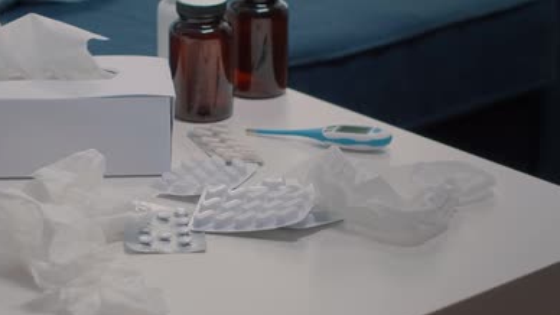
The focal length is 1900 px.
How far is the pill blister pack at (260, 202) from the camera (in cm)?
138.5
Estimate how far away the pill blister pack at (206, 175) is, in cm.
146.5
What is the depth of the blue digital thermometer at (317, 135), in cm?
153.4
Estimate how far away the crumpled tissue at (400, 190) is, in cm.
138.7
